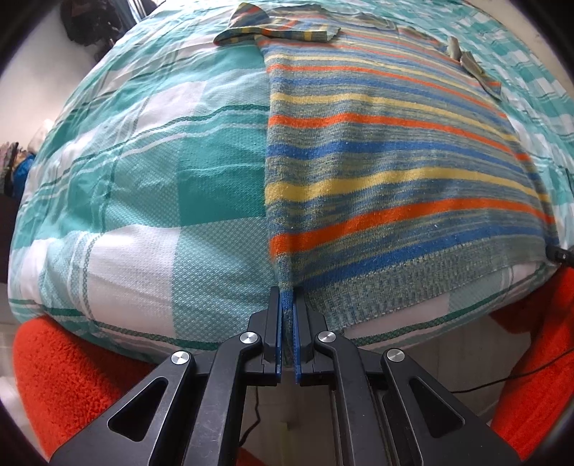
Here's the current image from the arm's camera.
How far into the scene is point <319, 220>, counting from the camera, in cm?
about 12.1 centimetres

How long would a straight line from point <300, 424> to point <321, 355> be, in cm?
about 67.3 centimetres

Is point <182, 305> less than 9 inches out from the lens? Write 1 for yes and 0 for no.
1

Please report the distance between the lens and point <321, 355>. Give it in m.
about 0.074 metres

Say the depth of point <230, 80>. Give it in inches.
about 6.9 inches

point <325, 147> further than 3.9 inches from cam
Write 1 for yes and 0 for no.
1

